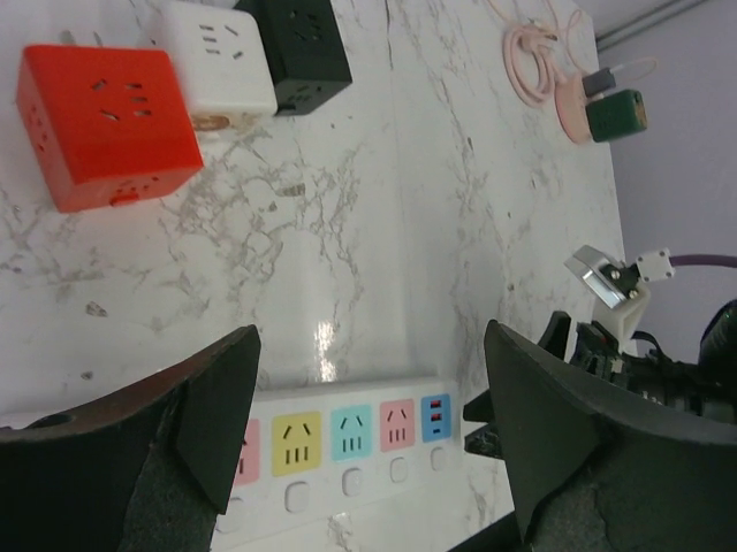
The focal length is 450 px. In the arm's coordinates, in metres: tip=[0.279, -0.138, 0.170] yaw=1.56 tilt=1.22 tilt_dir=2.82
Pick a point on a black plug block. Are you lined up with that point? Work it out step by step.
Black plug block: pixel (301, 35)
Where the gripper would land if it went straight down: (198, 356)
Error right in the image ≈ 0.021 m
Error up in the image ≈ 0.190 m
Image right, in the arm's axes = (cos(yaw), sin(yaw)) = (cos(1.56), sin(1.56)) = (0.011, 1.000)
Image up, in the arm's axes = (-sin(yaw), cos(yaw)) = (-1.000, 0.011)
Move = error right · image right + error up · image up = 0.021 · (0.011, 1.000) + 0.190 · (-1.000, 0.011) = (-0.190, 0.023) m
Goal = tip + move = (0.279, -0.138) + (-0.190, 0.023) = (0.089, -0.115) m
Length of the move = √((-0.190)² + 0.023²) = 0.191 m
Lined up (within 0.02 m)? 0.191 ≥ 0.02, so no
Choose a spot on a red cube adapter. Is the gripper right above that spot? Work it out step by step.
Red cube adapter: pixel (104, 112)
Where the gripper would land if it went straight down: (198, 356)
Error right in the image ≈ -0.073 m
Error up in the image ≈ 0.100 m
Image right, in the arm's axes = (cos(yaw), sin(yaw)) = (cos(1.56), sin(1.56)) = (0.011, 1.000)
Image up, in the arm's axes = (-sin(yaw), cos(yaw)) = (-1.000, 0.011)
Move = error right · image right + error up · image up = -0.073 · (0.011, 1.000) + 0.100 · (-1.000, 0.011) = (-0.101, -0.072) m
Goal = tip + move = (0.279, -0.138) + (-0.101, -0.072) = (0.178, -0.210) m
Length of the move = √((-0.101)² + (-0.072)²) = 0.124 m
Lined up (within 0.02 m)? 0.124 ≥ 0.02, so no
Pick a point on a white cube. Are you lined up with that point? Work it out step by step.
White cube: pixel (213, 45)
Where the gripper would land if it went straight down: (198, 356)
Error right in the image ≈ -0.030 m (as if seen from straight overhead; perspective puts the point's pixel right of the landing spot)
Error up in the image ≈ 0.158 m
Image right, in the arm's axes = (cos(yaw), sin(yaw)) = (cos(1.56), sin(1.56)) = (0.011, 1.000)
Image up, in the arm's axes = (-sin(yaw), cos(yaw)) = (-1.000, 0.011)
Move = error right · image right + error up · image up = -0.030 · (0.011, 1.000) + 0.158 · (-1.000, 0.011) = (-0.158, -0.028) m
Goal = tip + move = (0.279, -0.138) + (-0.158, -0.028) = (0.121, -0.166) m
Length of the move = √((-0.158)² + (-0.028)²) = 0.160 m
Lined up (within 0.02 m)? 0.160 ≥ 0.02, so no
